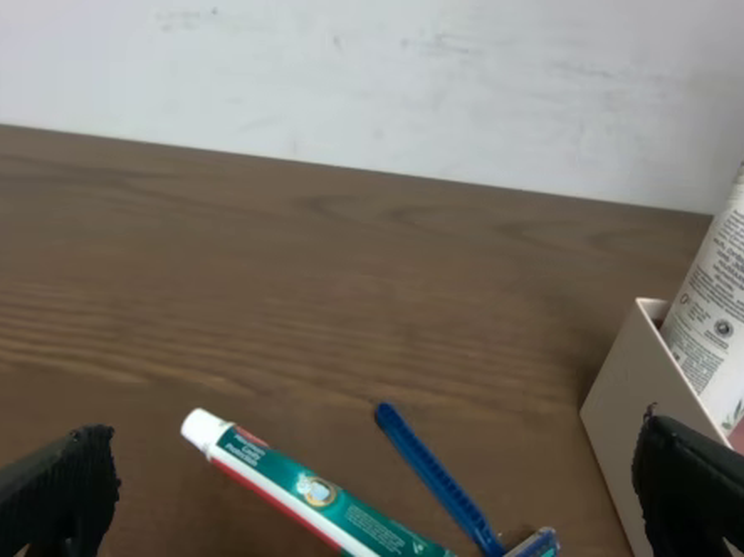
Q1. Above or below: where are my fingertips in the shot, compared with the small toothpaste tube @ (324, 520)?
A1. above

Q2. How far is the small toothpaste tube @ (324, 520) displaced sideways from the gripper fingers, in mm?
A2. 18 mm to the left

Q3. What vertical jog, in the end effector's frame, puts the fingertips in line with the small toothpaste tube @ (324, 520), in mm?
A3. 142 mm down

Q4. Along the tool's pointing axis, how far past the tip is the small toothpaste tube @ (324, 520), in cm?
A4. 9.6 cm

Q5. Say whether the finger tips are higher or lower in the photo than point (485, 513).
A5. higher

